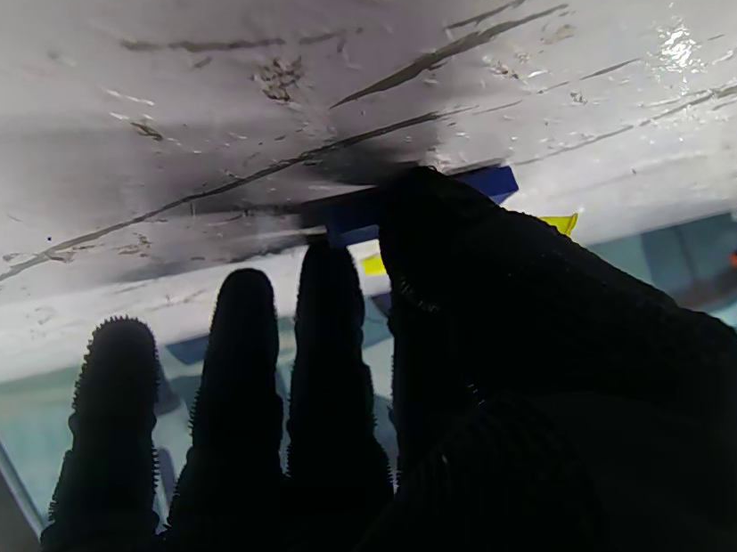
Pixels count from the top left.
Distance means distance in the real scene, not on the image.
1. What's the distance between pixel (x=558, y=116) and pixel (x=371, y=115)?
roughly 35 millimetres
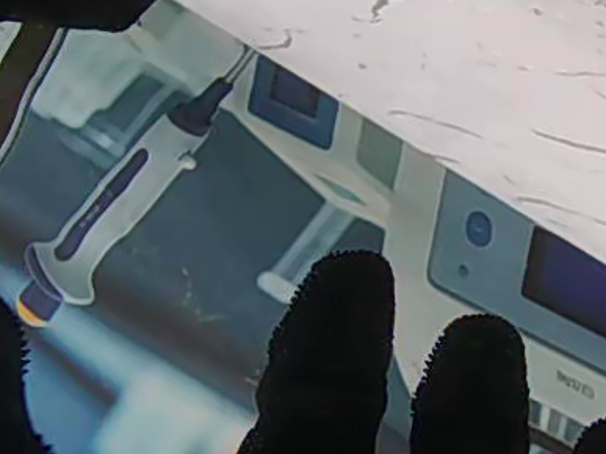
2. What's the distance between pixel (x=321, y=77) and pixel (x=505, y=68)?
roughly 241 millimetres
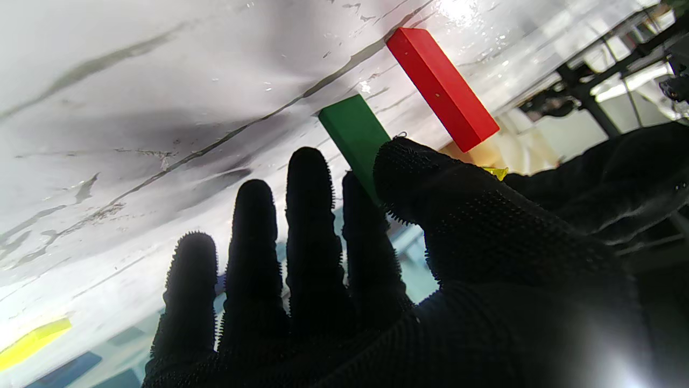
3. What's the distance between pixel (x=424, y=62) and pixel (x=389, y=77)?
roughly 37 millimetres
